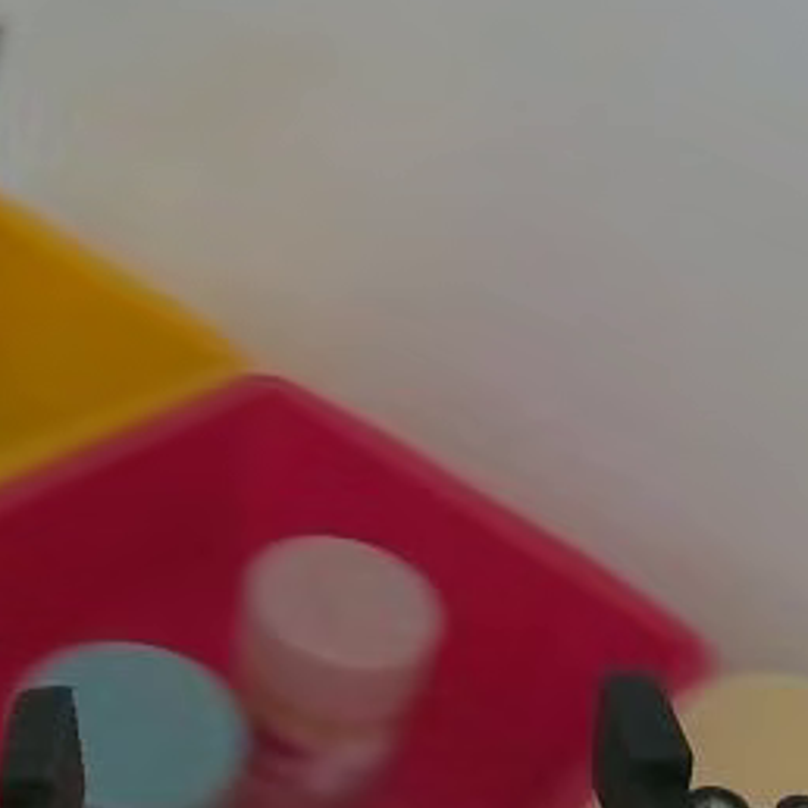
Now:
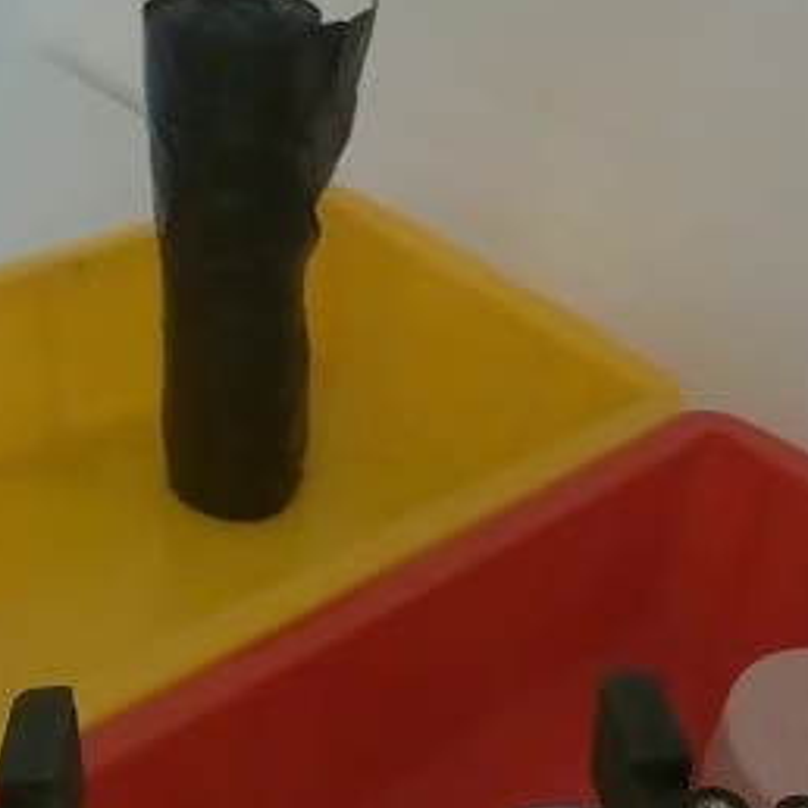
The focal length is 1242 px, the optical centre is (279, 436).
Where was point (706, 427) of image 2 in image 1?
[264, 387]
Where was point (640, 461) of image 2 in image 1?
[203, 407]
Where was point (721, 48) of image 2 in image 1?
[282, 86]
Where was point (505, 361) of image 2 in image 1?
[104, 331]
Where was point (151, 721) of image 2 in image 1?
out of view
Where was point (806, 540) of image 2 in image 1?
[330, 471]
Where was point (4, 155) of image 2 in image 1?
out of view
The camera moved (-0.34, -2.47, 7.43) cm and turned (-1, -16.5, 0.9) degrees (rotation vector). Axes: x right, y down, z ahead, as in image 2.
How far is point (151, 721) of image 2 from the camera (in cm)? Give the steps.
Match in image 1: out of view, so can't triangulate
Estimated depth ≈ 25.5 cm
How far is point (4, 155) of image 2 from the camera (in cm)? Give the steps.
Match in image 1: out of view, so can't triangulate
Estimated depth ≈ 62.5 cm
